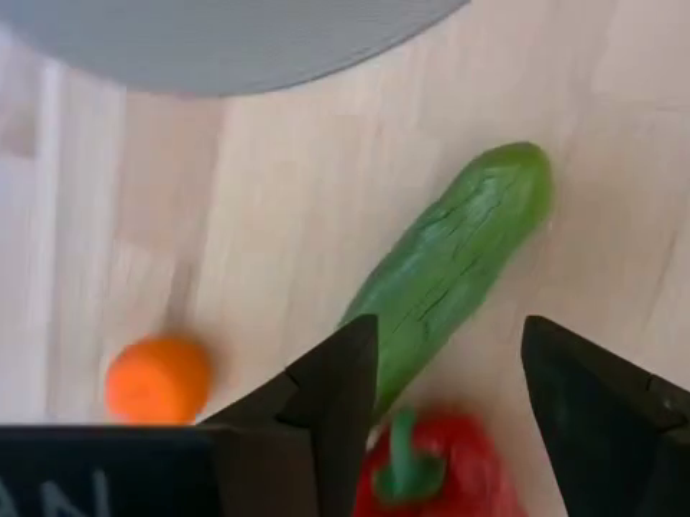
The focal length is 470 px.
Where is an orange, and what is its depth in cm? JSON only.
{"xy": [158, 376], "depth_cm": 18.9}
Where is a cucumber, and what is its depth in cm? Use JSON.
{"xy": [454, 266], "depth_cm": 15.1}
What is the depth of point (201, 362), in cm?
19.8
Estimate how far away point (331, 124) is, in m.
0.19
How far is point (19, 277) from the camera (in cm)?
21.5
